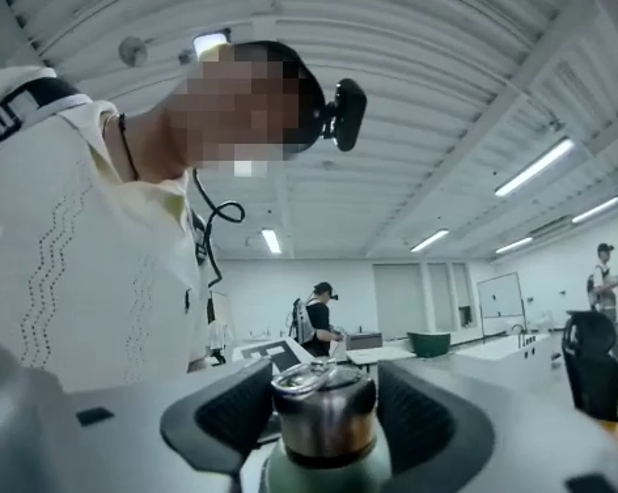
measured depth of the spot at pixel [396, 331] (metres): 4.13
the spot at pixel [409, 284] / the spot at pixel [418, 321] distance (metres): 0.94
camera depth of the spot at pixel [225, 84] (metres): 0.19
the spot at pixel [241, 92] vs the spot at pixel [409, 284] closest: spot at pixel [241, 92]
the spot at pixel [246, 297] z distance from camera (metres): 4.33
